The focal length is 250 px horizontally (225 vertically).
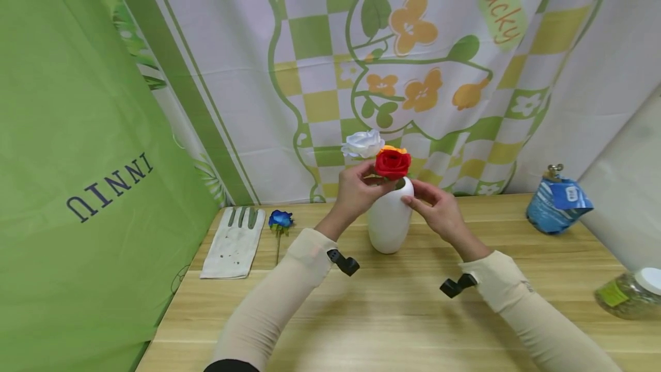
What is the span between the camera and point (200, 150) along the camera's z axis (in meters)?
0.693

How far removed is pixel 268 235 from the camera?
2.312 ft

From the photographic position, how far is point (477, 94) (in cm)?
48.8

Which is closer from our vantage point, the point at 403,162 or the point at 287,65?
the point at 403,162

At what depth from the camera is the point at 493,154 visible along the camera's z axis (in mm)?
632

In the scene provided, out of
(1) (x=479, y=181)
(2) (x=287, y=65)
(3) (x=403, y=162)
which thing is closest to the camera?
(3) (x=403, y=162)

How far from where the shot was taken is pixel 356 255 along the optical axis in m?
0.620

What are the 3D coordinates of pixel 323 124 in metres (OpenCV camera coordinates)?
(-0.006, -0.155, 0.572)

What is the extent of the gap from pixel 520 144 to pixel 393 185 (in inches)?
16.88

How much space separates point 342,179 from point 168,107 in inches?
19.36

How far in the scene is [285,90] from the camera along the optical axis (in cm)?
51.3

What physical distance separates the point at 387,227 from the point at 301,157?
0.963 feet

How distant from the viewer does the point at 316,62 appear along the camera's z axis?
50.6 centimetres

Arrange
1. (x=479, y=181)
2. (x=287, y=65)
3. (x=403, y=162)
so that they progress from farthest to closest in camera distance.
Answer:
(x=479, y=181), (x=287, y=65), (x=403, y=162)

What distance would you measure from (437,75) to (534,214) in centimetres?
45.3

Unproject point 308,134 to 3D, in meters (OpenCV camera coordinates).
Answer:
(-0.043, -0.135, 0.586)

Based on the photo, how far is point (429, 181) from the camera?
68.8cm

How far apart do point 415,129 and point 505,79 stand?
0.622 ft

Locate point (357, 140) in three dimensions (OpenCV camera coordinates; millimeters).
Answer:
(54, -87, 434)

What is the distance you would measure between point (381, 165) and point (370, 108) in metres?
0.215

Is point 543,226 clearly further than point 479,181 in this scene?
No

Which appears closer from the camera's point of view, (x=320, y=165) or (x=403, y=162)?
(x=403, y=162)

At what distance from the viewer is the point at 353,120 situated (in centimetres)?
56.0
